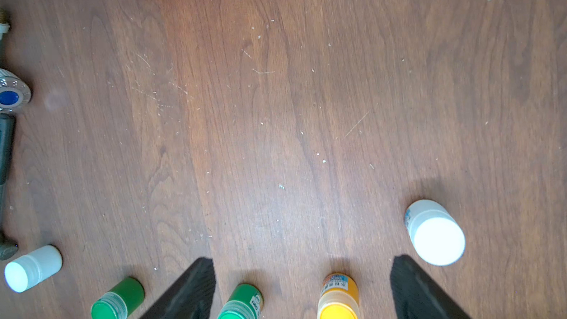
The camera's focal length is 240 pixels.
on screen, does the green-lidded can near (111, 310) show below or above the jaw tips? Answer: below
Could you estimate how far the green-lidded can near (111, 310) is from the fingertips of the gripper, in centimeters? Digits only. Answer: 26.4
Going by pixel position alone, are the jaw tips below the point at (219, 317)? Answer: no
